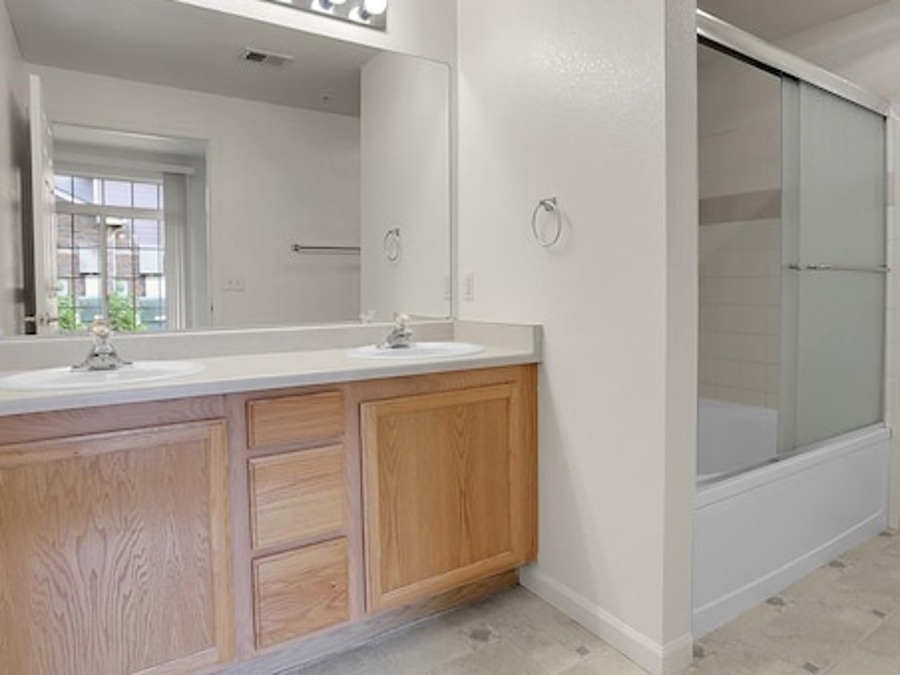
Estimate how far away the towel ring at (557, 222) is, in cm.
195.3
